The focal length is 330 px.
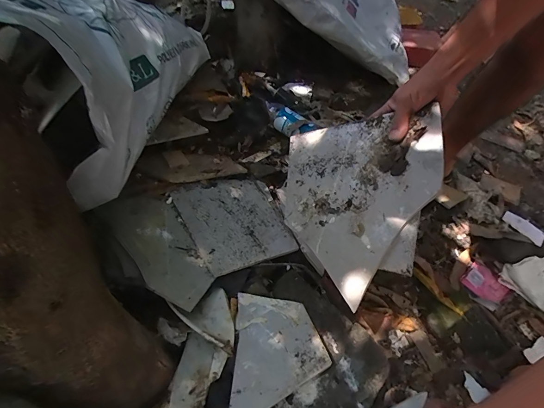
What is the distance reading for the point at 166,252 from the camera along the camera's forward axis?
0.625 m

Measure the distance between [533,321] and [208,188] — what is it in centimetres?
75.7

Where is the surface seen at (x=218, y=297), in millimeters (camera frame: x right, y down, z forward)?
(-97, 170, 595)

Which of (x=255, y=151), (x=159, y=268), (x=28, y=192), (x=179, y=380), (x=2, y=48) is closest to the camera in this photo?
(x=28, y=192)

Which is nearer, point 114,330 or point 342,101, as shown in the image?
point 114,330

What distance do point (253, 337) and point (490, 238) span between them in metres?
0.632

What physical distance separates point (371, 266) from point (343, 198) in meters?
0.123

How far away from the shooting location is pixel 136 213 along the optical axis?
682 millimetres

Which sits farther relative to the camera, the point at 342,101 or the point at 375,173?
the point at 342,101

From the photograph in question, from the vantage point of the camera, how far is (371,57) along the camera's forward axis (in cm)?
107.8

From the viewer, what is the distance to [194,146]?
0.900m

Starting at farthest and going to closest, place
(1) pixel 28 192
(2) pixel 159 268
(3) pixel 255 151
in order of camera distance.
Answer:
1. (3) pixel 255 151
2. (2) pixel 159 268
3. (1) pixel 28 192

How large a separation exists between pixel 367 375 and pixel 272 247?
0.291 metres

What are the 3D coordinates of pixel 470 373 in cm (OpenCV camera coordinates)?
(36.6, 31.3, 60.5)

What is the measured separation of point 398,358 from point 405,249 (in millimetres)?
270

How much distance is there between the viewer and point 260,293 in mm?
588

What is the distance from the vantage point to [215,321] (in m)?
0.560

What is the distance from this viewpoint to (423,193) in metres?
0.484

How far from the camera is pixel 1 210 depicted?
22.5 centimetres

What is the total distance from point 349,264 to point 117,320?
0.338 m

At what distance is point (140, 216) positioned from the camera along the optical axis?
679mm

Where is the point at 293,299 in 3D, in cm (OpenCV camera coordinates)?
(3.9, 17.0, 58.5)

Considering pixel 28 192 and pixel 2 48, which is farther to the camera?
pixel 2 48
